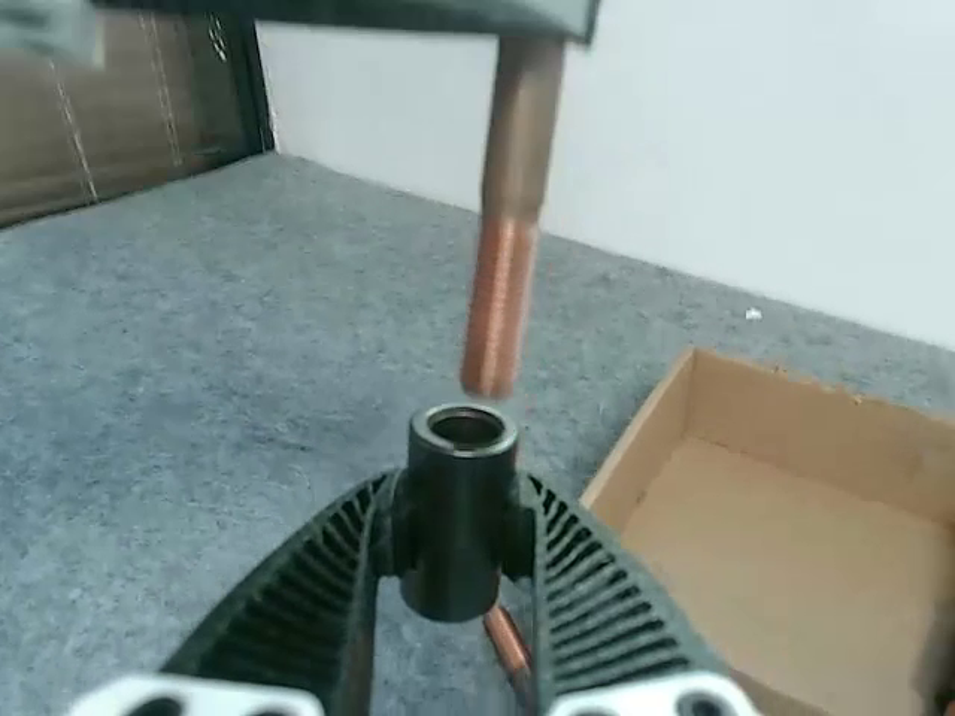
[request] Moving the cardboard box at (787, 503) the least distance sideways to touch a side border, which border, right or left, would it touch?
[reply] right
[request] Suppose the cardboard box at (787, 503) and a cup placed at the exact middle of the image trade positions. Which way does the cardboard box at (787, 503) travel, left or right?
[reply] left
